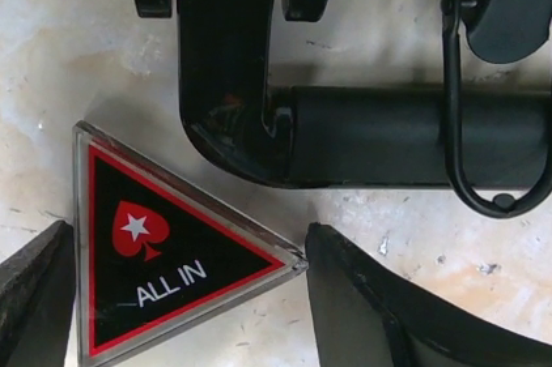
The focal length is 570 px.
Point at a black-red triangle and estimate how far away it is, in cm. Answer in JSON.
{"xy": [204, 263], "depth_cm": 14.1}
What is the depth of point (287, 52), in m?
0.14
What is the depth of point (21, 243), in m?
0.15
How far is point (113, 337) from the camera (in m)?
0.14
